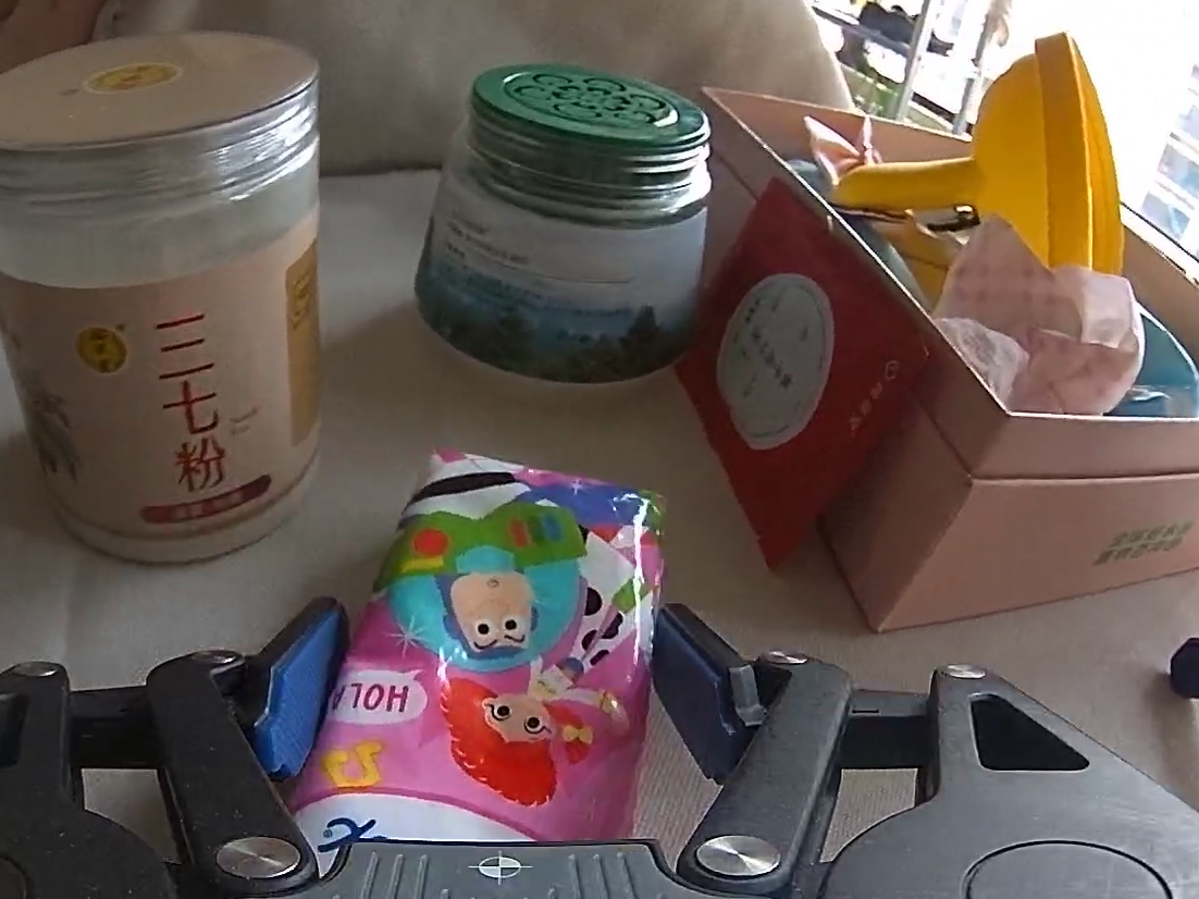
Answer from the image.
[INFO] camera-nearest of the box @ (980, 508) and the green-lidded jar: The box.
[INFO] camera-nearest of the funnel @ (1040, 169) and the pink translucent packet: The pink translucent packet.
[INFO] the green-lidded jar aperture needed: 7cm.
